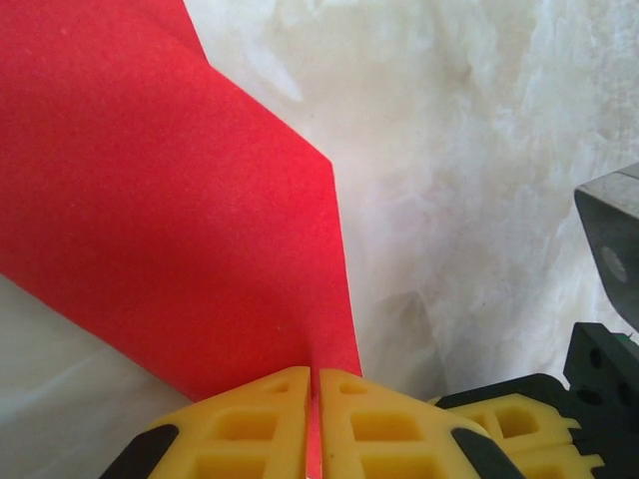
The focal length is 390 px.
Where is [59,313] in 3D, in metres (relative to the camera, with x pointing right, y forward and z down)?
(-0.045, 0.070, 0.013)

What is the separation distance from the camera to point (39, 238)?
6.4cm

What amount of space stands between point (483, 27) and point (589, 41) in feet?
0.40

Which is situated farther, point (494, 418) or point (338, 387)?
point (494, 418)

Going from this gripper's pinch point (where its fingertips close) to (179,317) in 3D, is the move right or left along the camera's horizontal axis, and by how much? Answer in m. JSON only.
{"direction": "left", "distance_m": 0.027}

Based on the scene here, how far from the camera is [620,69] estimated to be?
265 millimetres

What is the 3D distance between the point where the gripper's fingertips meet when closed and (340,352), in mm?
14

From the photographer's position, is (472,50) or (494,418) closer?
(494,418)

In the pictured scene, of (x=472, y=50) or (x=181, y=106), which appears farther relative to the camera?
(x=472, y=50)

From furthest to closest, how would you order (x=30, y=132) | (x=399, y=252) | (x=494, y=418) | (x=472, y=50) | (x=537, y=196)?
(x=537, y=196), (x=472, y=50), (x=399, y=252), (x=494, y=418), (x=30, y=132)

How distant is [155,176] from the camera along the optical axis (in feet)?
0.24

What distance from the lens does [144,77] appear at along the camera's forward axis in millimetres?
72

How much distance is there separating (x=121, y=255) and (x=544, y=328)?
21.3 centimetres

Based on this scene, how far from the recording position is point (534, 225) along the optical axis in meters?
0.19

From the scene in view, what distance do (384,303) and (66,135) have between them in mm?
96

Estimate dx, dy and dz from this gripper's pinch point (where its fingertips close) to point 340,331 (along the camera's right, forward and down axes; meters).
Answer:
(0.007, 0.010, -0.011)

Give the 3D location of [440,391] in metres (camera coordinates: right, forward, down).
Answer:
(0.049, 0.149, 0.057)

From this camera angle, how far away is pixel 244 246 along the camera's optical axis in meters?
0.09

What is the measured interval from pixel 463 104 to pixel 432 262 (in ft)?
0.20

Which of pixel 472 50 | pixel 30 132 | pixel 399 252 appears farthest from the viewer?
pixel 472 50

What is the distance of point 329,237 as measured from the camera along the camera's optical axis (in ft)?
0.33

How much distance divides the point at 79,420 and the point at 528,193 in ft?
0.64

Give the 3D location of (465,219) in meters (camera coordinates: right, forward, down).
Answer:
(0.060, 0.153, -0.009)

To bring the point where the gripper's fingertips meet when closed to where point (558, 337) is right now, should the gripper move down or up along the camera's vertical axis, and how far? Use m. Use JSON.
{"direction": "down", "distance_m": 0.020}

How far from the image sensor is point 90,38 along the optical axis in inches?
2.62

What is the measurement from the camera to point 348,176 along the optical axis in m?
0.11

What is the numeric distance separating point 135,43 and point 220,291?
50 mm
